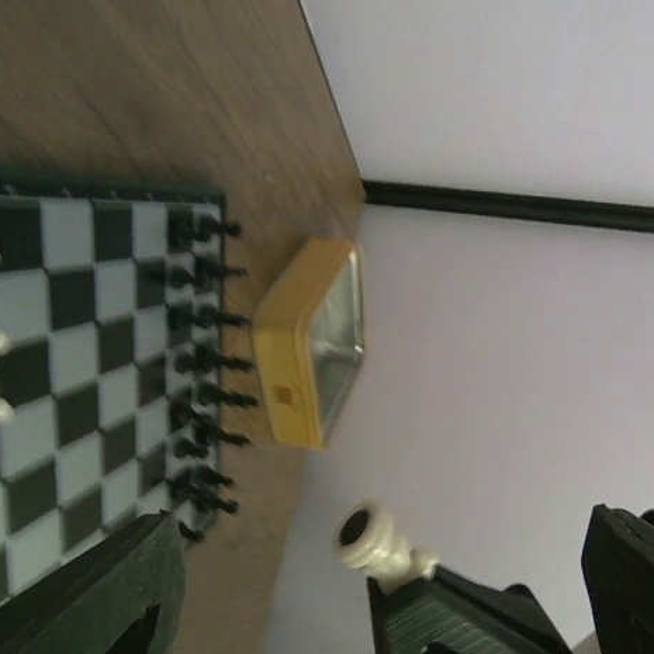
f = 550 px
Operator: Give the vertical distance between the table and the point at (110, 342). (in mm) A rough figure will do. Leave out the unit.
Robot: 17
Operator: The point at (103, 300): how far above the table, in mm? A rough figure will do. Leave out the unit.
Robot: 17
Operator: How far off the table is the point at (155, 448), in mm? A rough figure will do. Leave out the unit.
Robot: 17
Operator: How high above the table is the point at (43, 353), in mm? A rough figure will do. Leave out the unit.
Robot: 17
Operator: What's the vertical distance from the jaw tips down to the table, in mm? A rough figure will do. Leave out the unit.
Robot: 217
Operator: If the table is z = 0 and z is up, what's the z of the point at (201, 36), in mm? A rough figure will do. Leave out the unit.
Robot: 0
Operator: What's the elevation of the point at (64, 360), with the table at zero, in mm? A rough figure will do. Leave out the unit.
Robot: 17
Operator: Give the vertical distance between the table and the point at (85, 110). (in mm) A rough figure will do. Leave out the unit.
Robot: 0
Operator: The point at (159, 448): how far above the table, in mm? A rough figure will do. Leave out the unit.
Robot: 17
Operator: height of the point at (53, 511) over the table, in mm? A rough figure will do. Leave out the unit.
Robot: 17
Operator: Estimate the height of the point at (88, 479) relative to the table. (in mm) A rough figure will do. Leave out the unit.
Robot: 17
